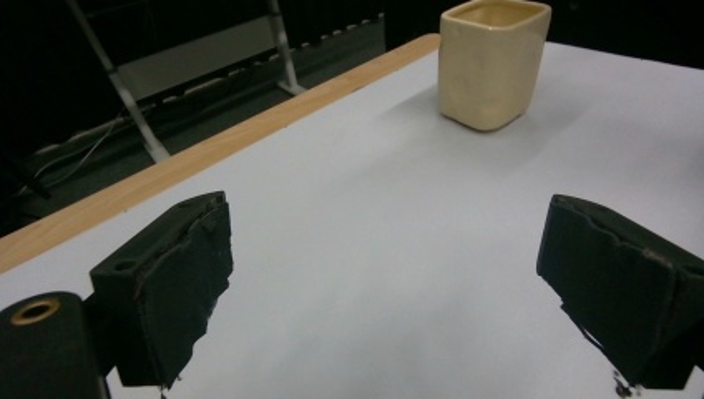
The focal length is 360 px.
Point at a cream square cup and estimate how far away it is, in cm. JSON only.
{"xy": [492, 29], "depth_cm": 31.8}
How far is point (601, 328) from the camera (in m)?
0.07
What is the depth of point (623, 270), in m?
0.07
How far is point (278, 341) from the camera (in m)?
0.24
